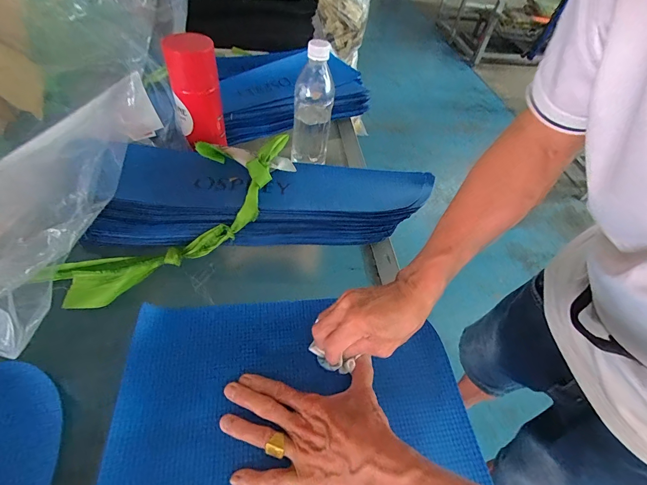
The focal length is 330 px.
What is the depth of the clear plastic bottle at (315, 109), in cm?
51.4
